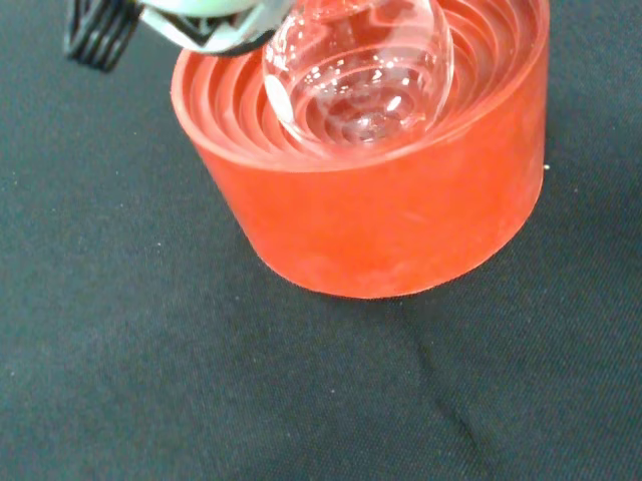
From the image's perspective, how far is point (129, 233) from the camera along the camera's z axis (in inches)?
7.93

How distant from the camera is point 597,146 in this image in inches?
7.04

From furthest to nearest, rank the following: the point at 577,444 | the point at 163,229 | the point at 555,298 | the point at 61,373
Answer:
the point at 163,229 → the point at 61,373 → the point at 555,298 → the point at 577,444

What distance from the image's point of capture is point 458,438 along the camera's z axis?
0.458 ft

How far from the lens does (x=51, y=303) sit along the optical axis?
0.629ft

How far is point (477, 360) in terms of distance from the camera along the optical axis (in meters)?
0.15

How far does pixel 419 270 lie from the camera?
0.507ft

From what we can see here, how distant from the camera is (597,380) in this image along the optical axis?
0.14m

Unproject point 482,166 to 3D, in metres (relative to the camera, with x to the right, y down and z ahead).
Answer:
(0.035, -0.017, 0.137)

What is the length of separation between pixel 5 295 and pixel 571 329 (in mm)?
169

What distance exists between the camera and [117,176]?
219 millimetres

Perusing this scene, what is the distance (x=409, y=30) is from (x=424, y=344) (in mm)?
78

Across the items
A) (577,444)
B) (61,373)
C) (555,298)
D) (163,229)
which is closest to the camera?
(577,444)

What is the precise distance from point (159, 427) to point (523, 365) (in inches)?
3.62

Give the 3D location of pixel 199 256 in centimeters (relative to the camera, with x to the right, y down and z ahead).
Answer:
(-3.9, 0.5, 18.9)

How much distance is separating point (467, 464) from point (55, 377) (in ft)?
0.38

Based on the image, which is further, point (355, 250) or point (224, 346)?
point (224, 346)

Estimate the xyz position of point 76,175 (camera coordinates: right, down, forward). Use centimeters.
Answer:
(-9.0, -2.4, 22.5)

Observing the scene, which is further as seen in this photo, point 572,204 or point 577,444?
point 572,204

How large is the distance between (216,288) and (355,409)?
0.188 ft

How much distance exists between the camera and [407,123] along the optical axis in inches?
6.07

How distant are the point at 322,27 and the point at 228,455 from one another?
4.22 inches

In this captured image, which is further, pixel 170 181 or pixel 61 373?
pixel 170 181
